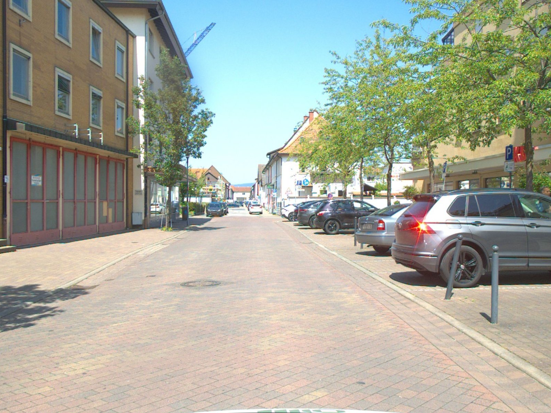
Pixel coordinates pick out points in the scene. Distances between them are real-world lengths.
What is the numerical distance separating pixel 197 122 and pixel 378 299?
22203mm

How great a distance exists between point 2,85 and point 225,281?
428 inches

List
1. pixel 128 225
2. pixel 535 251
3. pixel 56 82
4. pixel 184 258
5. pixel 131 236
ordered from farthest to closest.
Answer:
pixel 128 225 > pixel 131 236 > pixel 56 82 > pixel 184 258 > pixel 535 251

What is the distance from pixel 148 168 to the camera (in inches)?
1201

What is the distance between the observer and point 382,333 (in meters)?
6.51

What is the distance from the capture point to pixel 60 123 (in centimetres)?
2147

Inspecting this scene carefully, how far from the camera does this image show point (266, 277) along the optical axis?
1160cm

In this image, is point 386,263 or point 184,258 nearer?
point 386,263

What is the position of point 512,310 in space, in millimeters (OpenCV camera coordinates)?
(3185, 1337, 7482)

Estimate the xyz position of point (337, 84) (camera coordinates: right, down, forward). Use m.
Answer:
(3.21, -6.01, 28.74)

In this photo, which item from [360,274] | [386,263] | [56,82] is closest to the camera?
[360,274]

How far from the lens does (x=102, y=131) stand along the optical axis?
2572 cm

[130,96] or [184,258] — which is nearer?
[184,258]

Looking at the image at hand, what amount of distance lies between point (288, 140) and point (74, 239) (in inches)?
1973

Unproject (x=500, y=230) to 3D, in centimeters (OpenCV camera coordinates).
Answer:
(386, 39, 957)

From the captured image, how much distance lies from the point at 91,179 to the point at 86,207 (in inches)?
50.1

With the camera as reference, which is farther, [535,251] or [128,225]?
[128,225]

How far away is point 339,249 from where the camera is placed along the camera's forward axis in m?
18.7

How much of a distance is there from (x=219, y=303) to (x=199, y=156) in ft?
75.9

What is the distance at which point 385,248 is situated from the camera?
1681 centimetres

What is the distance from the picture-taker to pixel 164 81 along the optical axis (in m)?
29.4

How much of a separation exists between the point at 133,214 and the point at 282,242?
11.1 metres

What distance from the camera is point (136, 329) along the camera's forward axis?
22.9 feet
